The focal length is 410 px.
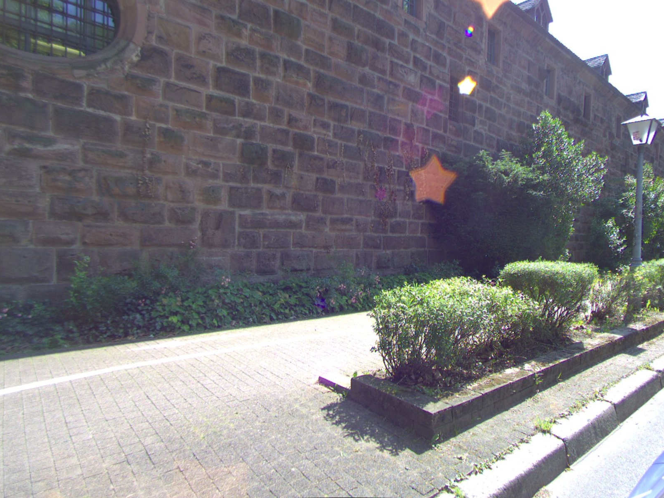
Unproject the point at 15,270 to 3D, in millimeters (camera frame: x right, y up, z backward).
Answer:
(-4209, -272, -5666)

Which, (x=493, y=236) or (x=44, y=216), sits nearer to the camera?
(x=44, y=216)

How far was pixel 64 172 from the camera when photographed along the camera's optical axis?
5.98 m

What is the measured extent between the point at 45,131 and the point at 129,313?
2704 mm

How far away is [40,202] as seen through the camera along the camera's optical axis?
5.83 meters

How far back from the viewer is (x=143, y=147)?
6.63m

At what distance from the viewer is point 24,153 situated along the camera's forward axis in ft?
18.7

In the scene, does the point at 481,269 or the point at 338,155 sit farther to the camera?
the point at 481,269

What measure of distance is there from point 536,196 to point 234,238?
821 cm

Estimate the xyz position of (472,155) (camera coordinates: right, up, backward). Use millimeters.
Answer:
(3814, 2438, -10968)

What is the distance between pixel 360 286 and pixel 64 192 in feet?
16.6

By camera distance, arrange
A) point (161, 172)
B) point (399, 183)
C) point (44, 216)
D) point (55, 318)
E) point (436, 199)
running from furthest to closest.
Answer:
point (436, 199) > point (399, 183) > point (161, 172) > point (44, 216) > point (55, 318)

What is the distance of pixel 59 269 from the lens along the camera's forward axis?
600 centimetres

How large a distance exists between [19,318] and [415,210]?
27.5 feet

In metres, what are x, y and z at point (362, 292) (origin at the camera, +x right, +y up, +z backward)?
(0.58, -0.80, -7.82)

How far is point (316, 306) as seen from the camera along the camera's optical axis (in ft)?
23.0

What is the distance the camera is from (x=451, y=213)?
434 inches

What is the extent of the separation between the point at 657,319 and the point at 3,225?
30.2ft

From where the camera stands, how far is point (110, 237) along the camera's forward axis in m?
6.36

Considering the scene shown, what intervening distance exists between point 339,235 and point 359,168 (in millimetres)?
1586

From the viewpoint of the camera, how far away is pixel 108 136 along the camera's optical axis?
20.6ft

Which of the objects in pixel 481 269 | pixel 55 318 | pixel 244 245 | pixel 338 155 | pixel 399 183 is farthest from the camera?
pixel 481 269

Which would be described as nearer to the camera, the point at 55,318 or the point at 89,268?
the point at 55,318
